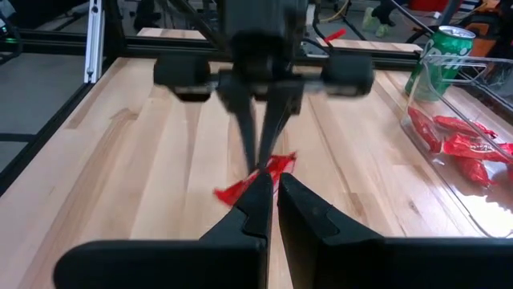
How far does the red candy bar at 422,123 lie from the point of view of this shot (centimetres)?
roughly 38.8 centimetres
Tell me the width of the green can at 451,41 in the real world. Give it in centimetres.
roughly 6.4 centimetres
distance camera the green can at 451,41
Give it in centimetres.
roughly 41.9 centimetres
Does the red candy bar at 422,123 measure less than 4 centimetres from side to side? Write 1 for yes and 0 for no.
1
